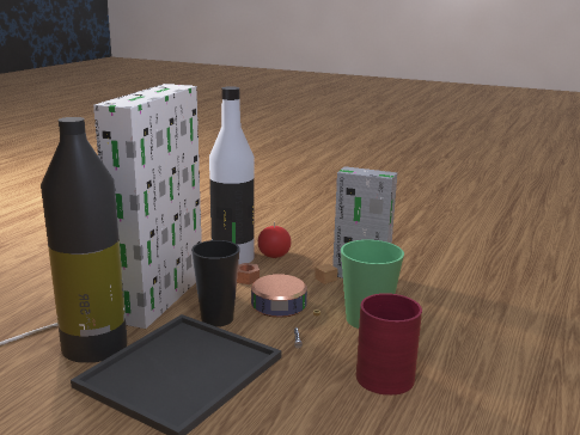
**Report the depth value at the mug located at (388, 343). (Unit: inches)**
roughly 30.5 in

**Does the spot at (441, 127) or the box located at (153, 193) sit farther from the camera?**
the spot at (441, 127)

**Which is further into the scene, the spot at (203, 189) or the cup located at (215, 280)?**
the spot at (203, 189)

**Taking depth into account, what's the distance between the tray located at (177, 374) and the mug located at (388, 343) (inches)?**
roughly 10.5 in

